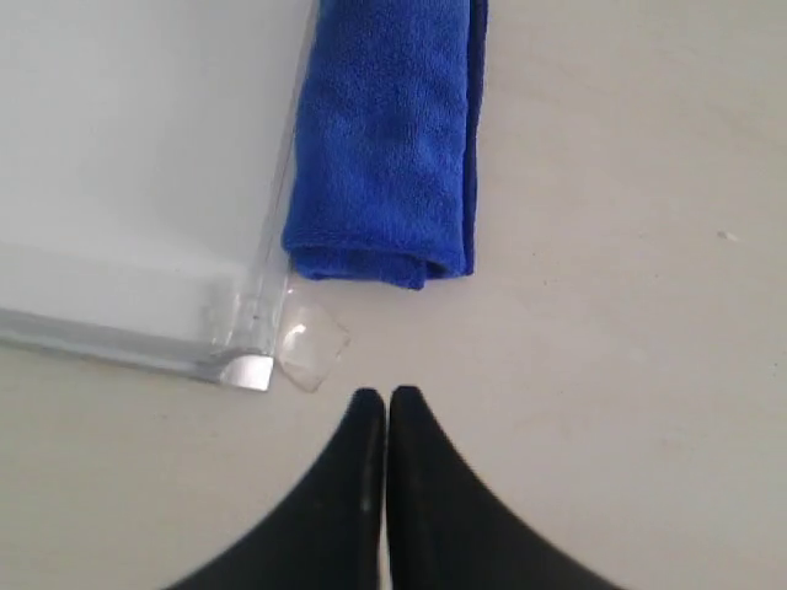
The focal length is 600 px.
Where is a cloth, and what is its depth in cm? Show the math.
Position in the image: (386, 184)
Edges: (296, 136), (475, 145)
Size in pixels = √((475 - 296)² + (145 - 136)²) = 179 px
Physical size ≈ 7.7 cm
Depth = focal length · physical size / size in pixels = 600 · 7.7 / 179 = 25.8 cm
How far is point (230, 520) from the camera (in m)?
0.24
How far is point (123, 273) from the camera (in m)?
0.26
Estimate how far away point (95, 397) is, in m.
0.25
